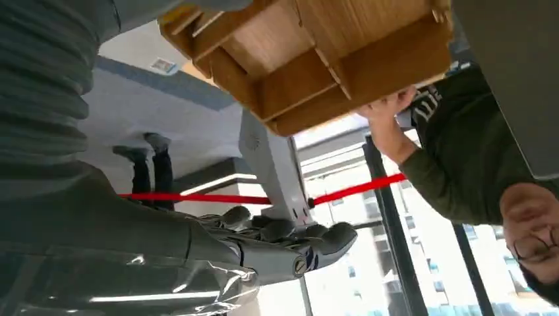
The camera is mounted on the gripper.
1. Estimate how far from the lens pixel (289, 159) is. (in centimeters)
Around 158.4 cm.
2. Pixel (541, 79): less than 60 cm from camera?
Yes.
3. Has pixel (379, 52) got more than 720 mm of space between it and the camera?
No.
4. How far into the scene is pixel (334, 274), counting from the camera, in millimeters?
The camera is 3630 mm from pixel (334, 274).
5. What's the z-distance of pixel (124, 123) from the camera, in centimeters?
About 211.6 cm.
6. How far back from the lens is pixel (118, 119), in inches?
It's roughly 80.2 in from the lens.
